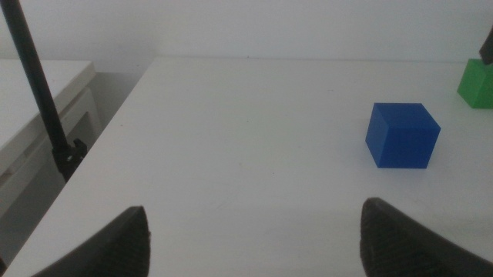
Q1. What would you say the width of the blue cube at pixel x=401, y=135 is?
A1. 74 millimetres

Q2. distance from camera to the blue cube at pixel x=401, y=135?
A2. 337 millimetres

